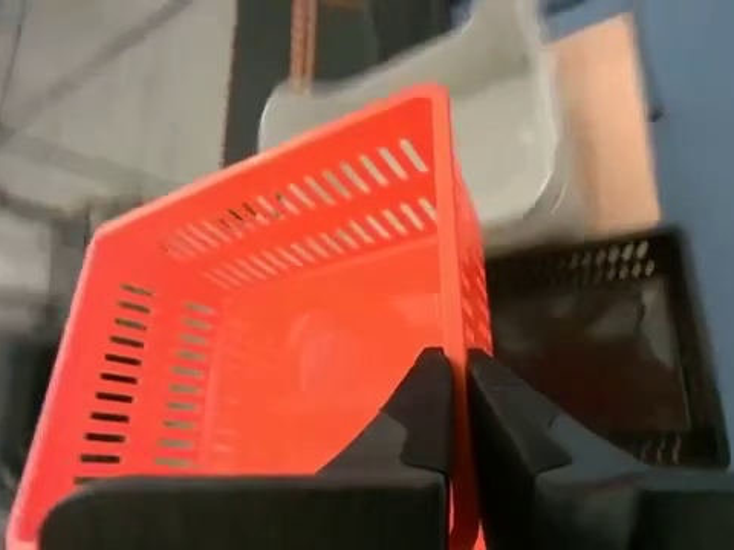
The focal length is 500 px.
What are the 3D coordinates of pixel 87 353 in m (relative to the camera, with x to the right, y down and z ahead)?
(-0.099, 0.028, 0.186)

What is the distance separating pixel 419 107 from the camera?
0.143 metres

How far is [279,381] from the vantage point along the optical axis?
0.197 meters

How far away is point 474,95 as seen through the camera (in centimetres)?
37.8

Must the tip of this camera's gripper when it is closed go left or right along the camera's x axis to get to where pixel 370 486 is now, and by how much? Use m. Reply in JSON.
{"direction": "left", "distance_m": 0.021}

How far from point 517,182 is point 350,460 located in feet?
1.031

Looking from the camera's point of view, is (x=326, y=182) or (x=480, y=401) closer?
(x=480, y=401)

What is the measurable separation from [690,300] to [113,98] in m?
3.349

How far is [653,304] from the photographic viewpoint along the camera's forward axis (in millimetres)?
268

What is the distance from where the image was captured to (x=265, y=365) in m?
0.204

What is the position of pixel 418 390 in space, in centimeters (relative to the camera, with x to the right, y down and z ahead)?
(0.8, 1.8, 7.9)

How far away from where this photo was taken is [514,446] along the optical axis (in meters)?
0.064

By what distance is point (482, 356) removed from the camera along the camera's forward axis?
0.093m

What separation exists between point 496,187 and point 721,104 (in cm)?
22.8

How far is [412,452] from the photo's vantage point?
0.060m

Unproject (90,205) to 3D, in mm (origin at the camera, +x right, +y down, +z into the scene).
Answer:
(-1460, -370, 2784)

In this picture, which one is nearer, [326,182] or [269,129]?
[326,182]

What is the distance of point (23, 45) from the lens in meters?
4.056

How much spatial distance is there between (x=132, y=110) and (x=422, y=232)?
305.1cm

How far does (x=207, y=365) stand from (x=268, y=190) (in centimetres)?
8.6

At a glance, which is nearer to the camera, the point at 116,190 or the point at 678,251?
the point at 678,251

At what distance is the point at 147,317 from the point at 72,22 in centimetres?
424.0

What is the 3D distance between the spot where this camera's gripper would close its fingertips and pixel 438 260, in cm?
7.3

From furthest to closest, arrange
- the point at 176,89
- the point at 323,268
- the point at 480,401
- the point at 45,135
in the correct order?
the point at 45,135, the point at 176,89, the point at 323,268, the point at 480,401

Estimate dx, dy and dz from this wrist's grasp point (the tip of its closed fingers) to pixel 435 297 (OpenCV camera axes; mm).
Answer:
(3, -12, 63)

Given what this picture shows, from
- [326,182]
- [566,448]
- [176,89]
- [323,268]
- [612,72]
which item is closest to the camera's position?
[566,448]

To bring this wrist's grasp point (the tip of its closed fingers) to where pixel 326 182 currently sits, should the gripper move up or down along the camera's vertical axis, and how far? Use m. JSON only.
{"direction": "up", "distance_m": 0.052}
